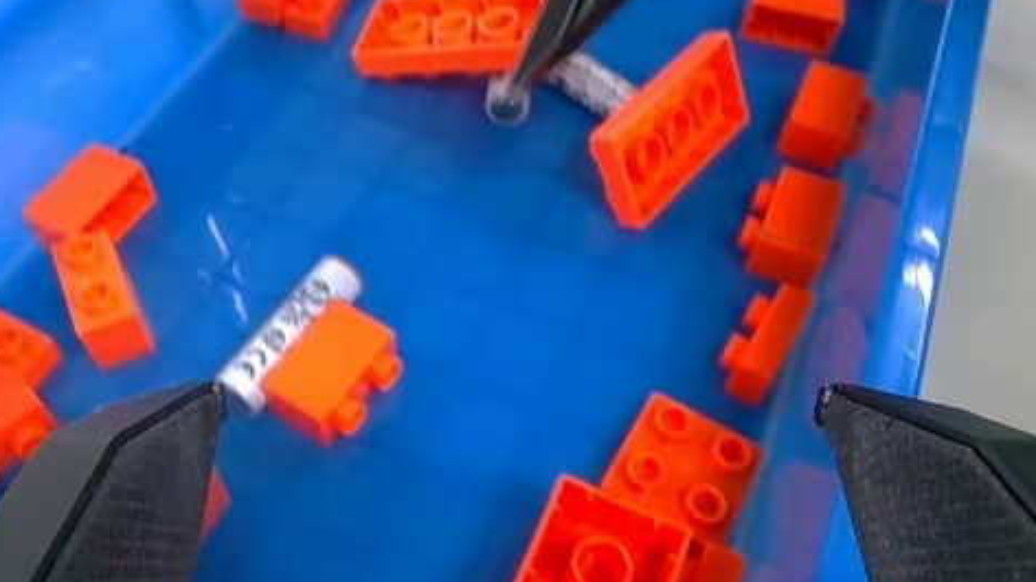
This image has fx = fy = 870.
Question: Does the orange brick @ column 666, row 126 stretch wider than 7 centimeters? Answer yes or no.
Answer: No.

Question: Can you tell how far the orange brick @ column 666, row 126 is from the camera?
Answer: About 25.0 centimeters.

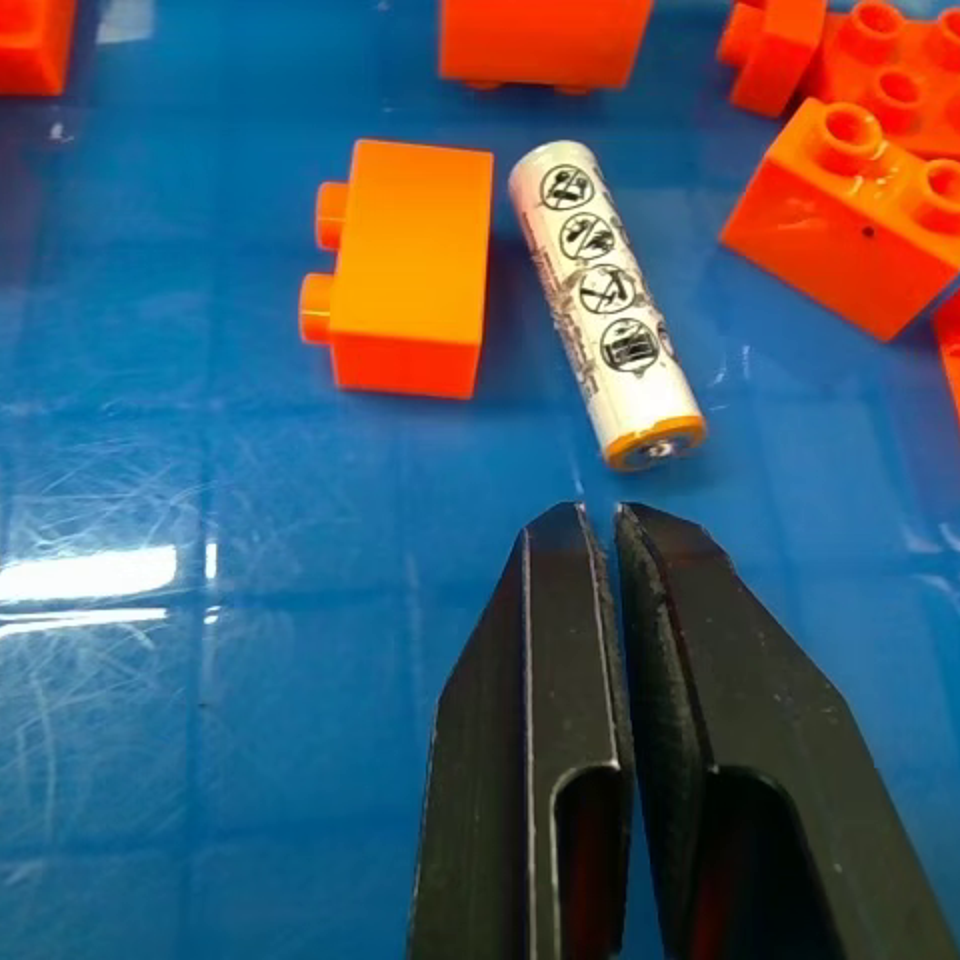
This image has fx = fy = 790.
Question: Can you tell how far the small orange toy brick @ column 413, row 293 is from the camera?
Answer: About 11.0 centimeters.

